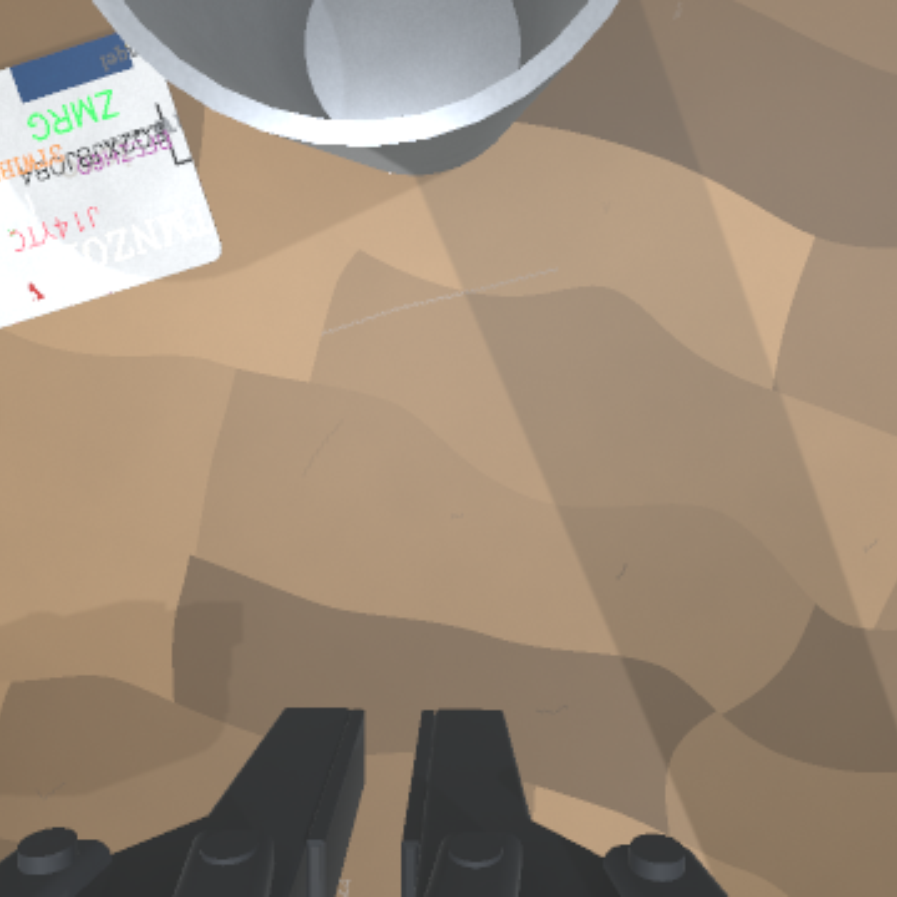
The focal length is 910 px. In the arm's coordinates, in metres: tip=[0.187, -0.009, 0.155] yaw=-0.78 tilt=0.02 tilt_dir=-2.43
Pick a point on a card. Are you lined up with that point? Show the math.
Card: pixel (11, 195)
Going straight down, the gripper lands at: (436, 533)
Gap right in the picture ~ -0.099 m
Gap up in the picture ~ 0.080 m
Picture right, in the arm's axes = (cos(yaw), sin(yaw)) = (cos(-0.78), sin(-0.78)) = (0.711, -0.703)
Picture up, in the arm's axes = (-sin(yaw), cos(yaw)) = (0.703, 0.711)
Move = gap right * picture right + gap up * picture up = -0.099 * (0.711, -0.703) + 0.080 * (0.703, 0.711) = (-0.014, 0.126) m
Target = tip + move = (0.187, -0.009) + (-0.014, 0.126) = (0.173, 0.117) m
Length of the move = sqrt((-0.014)**2 + 0.126**2) = 0.127 m
Lined up (within 0.02 m)? 0.127 >= 0.02, so no
